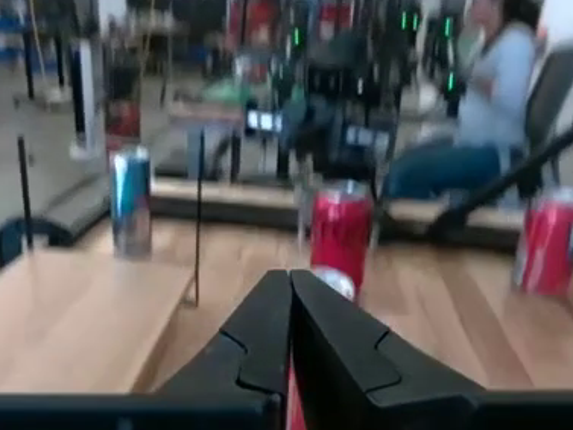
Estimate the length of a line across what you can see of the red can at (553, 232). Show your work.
Actual size ≈ 12.8 cm
Edges: (540, 293), (563, 189)
Apparent size = √((563 - 540)² + (293 - 189)²) = 107 px
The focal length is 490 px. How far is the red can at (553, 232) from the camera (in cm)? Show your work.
Distance = focal length · actual size / apparent size = 490 · 12.8 / 107 = 58.6 cm
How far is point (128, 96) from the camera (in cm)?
430.9
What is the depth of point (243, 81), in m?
2.37
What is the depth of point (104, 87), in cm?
434.1
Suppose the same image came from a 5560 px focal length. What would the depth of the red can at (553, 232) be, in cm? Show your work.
Distance = focal length · actual size / apparent size = 5560 · 12.8 / 107 = 665.1 cm
